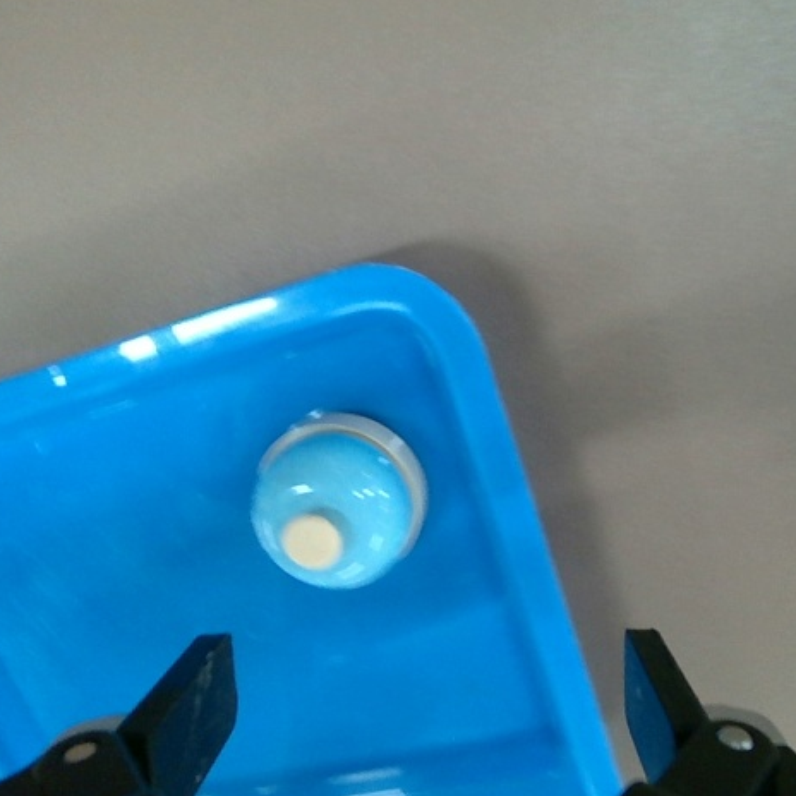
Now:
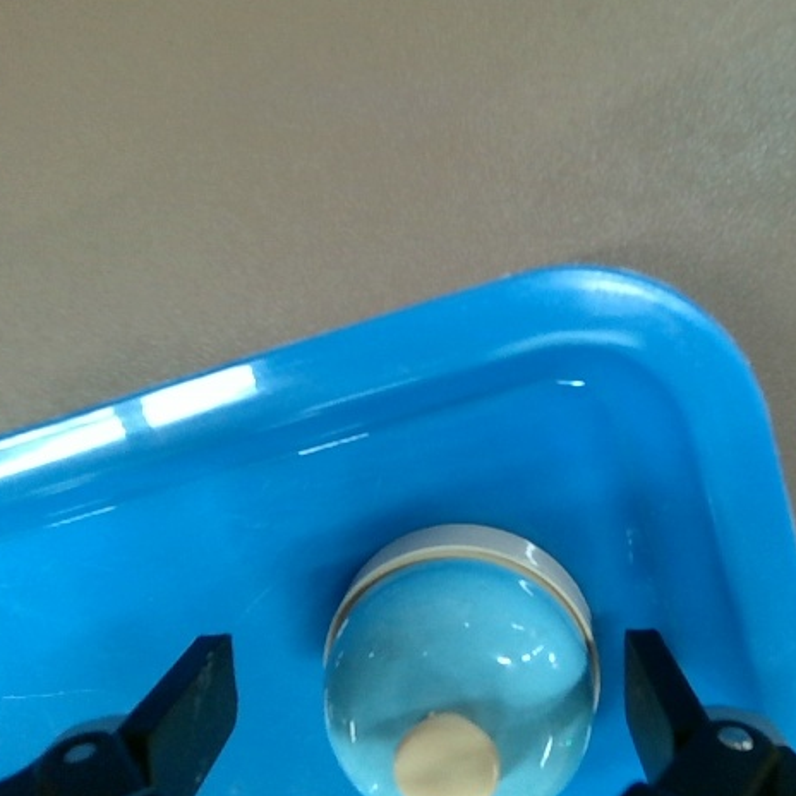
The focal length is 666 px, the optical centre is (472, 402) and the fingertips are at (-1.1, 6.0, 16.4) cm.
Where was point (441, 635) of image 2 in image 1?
[318, 474]
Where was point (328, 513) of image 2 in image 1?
[261, 405]
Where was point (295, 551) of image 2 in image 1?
[244, 429]
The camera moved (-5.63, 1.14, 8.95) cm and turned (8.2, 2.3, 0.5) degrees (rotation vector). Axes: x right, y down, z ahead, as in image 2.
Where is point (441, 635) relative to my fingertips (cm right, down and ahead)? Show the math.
In image 1: (318, 474)
Lens distortion: small
Without the rotation = (318, 474) rotated by (-8.2, -2.3, -0.5) degrees = (286, 575)
Shift in x = 286 - 441 = -155 px
Pixels from centre = 286 - 472 = -186 px
Depth = (focal length * move right - pixels from centre * move ahead) / shift = (666 * (-5.63) - (-186) * 8.95) / (-155) = (-3749.58 - (-1664.7)) / (-155) = -2084.88 / (-155) = 13.5 cm
Right of the camera = (x - centre x) * depth / focal length = (441 - 472) * 13.5 / 666 = -0.6 cm
Down from the camera = (y - centre y) * depth / focal length = (635 - 402) * 13.5 / 666 = 4.7 cm
From the fingertips = (right, down, depth) - fingertips = (-0.6, 4.7, 13.5) - (-1.1, 6.0, 16.4) = (0.5, -1.3, -2.9) cm
Between the fingers? maybe
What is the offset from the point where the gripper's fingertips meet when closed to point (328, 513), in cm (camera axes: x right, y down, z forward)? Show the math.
In image 1: (261, 405)
Lens distortion: small
Without the rotation = (261, 405) rotated by (-8.2, -2.3, -0.5) degrees = (229, 504)
Shift in x = 229 - 328 = -99 px
Pixels from centre = 229 - 472 = -243 px
Depth = (focal length * move right - pixels from centre * move ahead) / shift = (666 * (-5.63) - (-243) * 8.95) / (-99) = (-3749.58 - (-2174.85)) / (-99) = -1574.73 / (-99) = 15.9 cm
Right of the camera = (x - centre x) * depth / focal length = (328 - 472) * 15.9 / 666 = -3.4 cm
Down from the camera = (y - centre y) * depth / focal length = (513 - 402) * 15.9 / 666 = 2.7 cm
From the fingertips = (right, down, depth) - fingertips = (-3.4, 2.7, 15.9) - (-1.1, 6.0, 16.4) = (-2.3, -3.3, -0.5) cm
Between the fingers? no
